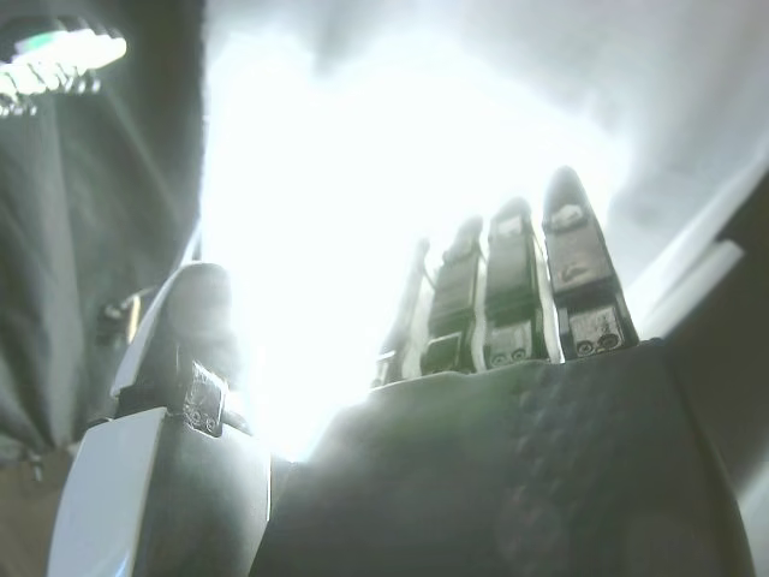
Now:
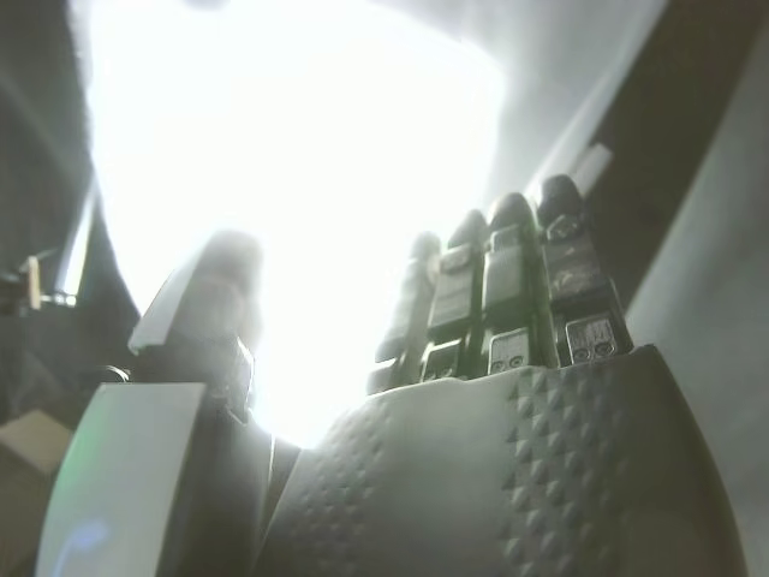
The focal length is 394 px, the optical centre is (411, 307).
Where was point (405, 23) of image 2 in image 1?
[517, 103]
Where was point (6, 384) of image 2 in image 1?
[89, 406]
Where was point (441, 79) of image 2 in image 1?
[549, 158]
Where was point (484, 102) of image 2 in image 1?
[595, 182]
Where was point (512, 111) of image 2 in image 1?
[626, 192]
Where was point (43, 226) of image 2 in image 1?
[149, 266]
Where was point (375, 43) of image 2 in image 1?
[484, 121]
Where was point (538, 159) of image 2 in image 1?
[653, 243]
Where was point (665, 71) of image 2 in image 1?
out of view
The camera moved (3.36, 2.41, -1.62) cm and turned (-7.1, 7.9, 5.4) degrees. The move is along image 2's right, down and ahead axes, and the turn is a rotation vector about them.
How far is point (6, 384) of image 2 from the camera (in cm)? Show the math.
Match in image 1: (89, 406)
Lens distortion: too large to triangulate
Depth by eye ~ 68.3 cm
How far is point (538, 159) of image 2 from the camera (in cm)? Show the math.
Match in image 1: (653, 243)
Lens distortion: small
With the camera's turn undone = (653, 243) rotated by (7.1, -7.9, -5.4) degrees = (581, 179)
Disparity in x = 581 - 538 = 43 px
Pixels from centre = 581 - 411 = 170 px
Depth = (focal length * move right - pixels from centre * move ahead) / disparity = (394 * 3.36 - 170 * (-1.62)) / 43 = (1323.84 - (-275.4)) / 43 = 1599.24 / 43 = 37.2 cm
